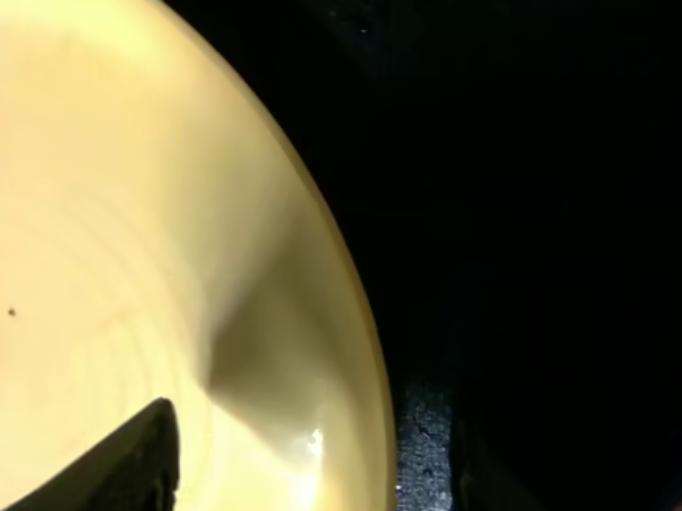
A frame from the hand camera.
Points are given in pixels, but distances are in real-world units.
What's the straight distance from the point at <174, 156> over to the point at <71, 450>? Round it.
roughly 3 inches
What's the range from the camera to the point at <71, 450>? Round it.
roughly 4 inches
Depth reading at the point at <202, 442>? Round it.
roughly 4 inches
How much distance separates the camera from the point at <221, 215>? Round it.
roughly 4 inches
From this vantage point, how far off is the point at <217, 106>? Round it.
roughly 3 inches
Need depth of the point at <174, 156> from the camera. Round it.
roughly 4 inches
